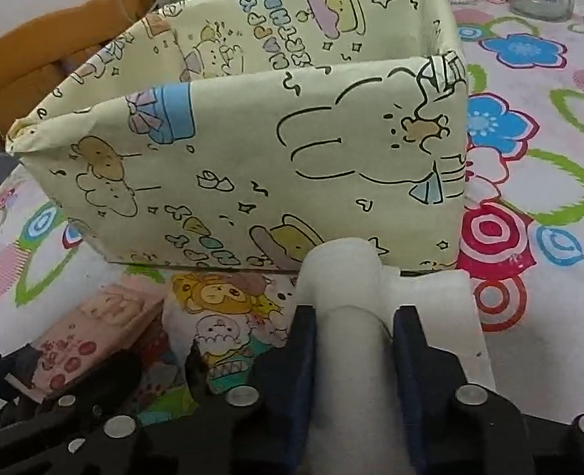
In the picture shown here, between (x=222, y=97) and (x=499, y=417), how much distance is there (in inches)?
4.40

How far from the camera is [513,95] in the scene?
0.802 ft

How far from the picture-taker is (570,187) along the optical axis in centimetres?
17.6

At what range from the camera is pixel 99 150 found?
0.146 m

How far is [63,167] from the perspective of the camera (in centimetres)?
15.7

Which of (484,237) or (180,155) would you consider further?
(484,237)

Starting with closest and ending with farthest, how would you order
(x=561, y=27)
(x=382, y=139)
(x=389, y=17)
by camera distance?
(x=382, y=139) < (x=389, y=17) < (x=561, y=27)

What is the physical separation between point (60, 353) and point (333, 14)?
0.237 metres

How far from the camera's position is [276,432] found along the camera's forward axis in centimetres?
7.5

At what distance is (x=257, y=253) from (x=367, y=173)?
67 millimetres

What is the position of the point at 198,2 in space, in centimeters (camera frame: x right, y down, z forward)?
(-7.0, -15.7, 23.7)

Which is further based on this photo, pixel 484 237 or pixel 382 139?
pixel 484 237

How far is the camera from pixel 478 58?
11.56 inches

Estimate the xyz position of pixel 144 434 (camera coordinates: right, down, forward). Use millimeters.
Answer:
(-32, 40, 73)

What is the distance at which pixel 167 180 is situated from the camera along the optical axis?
0.152 meters

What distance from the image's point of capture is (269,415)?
0.079 m

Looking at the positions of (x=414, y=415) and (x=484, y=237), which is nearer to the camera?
(x=414, y=415)

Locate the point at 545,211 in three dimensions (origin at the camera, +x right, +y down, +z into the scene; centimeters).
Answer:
(12.5, -1.2, 17.1)

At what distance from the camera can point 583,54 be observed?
268 mm

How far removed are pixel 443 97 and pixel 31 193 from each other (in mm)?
379

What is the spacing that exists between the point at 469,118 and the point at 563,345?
6.49 inches

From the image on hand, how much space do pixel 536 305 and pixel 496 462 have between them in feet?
0.355

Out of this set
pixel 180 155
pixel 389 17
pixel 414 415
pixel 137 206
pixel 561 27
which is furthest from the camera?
pixel 561 27
